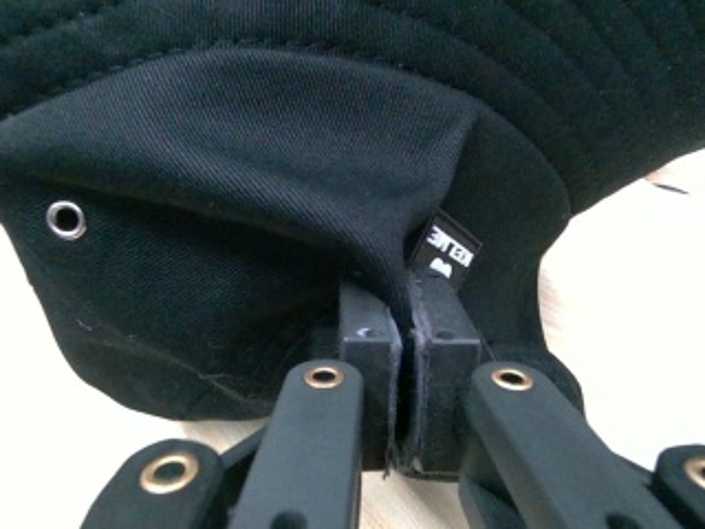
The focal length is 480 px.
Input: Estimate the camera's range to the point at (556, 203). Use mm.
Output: 142 mm
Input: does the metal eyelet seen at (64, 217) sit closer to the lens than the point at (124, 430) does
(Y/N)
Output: Y
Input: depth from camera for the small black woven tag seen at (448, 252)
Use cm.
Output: 11.9 cm
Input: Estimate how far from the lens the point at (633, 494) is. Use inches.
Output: 2.0 in
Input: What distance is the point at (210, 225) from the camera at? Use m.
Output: 0.091 m
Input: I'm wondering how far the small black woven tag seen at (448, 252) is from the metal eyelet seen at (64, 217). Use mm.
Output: 84 mm
